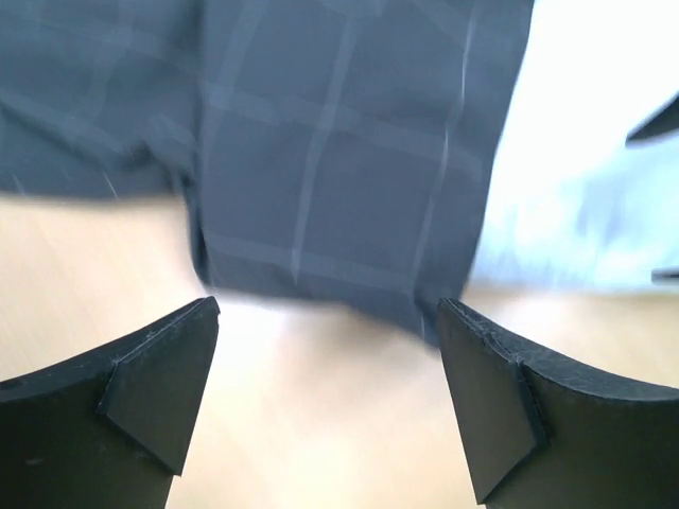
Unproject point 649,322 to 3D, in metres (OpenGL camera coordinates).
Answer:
(0.286, -0.061, -0.375)

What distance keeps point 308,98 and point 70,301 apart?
0.274 m

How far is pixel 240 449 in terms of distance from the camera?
35.1 cm

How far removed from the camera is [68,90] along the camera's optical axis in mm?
363

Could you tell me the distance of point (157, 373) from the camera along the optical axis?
10.1 cm

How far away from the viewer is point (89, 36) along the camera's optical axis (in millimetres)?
363

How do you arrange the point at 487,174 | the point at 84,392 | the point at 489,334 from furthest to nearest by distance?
the point at 487,174, the point at 489,334, the point at 84,392

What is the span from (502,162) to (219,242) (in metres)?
0.244

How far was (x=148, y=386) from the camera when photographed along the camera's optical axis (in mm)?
97

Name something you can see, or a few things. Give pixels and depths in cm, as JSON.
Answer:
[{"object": "pillowcase", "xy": [340, 159], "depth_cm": 32.9}]

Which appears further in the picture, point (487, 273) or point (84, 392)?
point (487, 273)

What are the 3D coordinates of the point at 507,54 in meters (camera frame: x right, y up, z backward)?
(0.140, 0.171, -0.343)

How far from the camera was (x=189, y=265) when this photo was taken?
368 mm

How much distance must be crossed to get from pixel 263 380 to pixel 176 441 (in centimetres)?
25.3

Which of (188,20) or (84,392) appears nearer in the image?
(84,392)

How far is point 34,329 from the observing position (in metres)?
0.359

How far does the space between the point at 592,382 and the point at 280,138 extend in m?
0.298

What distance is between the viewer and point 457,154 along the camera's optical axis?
33.1 centimetres
